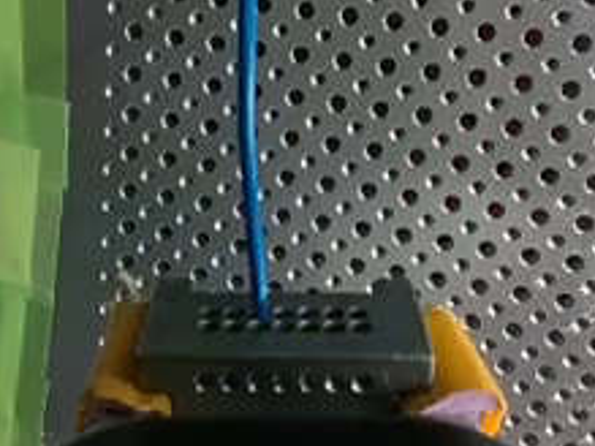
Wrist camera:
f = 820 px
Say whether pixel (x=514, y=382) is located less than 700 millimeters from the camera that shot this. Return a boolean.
True
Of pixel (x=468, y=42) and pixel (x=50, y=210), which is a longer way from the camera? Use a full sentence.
For pixel (x=468, y=42) versus pixel (x=50, y=210), the deeper object is pixel (x=50, y=210).
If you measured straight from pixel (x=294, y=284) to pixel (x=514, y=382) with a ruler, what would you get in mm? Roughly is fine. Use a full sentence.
The distance separating pixel (x=294, y=284) and pixel (x=514, y=382) is roughly 121 millimeters.
